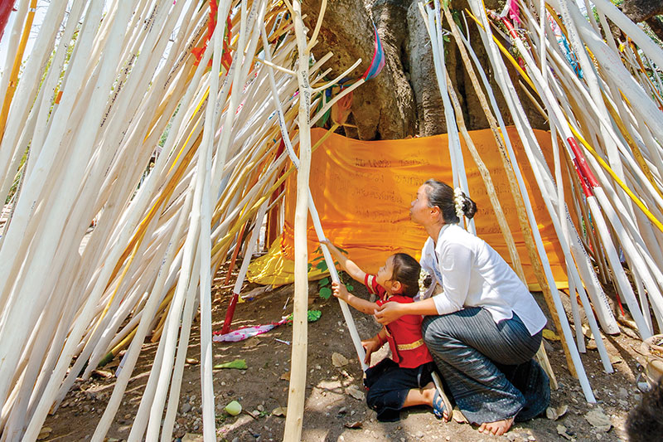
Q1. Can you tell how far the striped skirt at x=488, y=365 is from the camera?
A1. 197.2 centimetres

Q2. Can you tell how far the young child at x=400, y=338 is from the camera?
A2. 215.4 centimetres

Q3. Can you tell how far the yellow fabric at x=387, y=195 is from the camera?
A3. 328.9 centimetres

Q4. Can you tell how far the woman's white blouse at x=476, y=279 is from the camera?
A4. 201.4 centimetres

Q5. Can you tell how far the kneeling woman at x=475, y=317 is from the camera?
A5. 198.2 centimetres

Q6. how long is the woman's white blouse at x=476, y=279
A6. 61.4 centimetres

